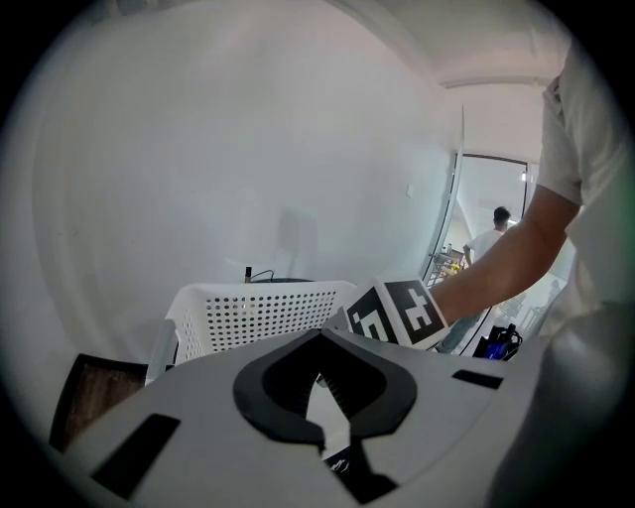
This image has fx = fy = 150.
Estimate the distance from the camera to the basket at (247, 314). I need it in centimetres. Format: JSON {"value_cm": 26.5}
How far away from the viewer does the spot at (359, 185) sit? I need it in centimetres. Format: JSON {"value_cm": 79.3}
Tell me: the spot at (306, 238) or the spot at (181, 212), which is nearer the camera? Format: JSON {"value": "spot at (181, 212)"}
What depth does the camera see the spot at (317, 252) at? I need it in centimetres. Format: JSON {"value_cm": 80.3}
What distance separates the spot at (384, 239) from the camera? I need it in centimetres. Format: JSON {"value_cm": 104.8}
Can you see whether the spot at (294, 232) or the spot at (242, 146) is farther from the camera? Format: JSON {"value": "spot at (294, 232)"}
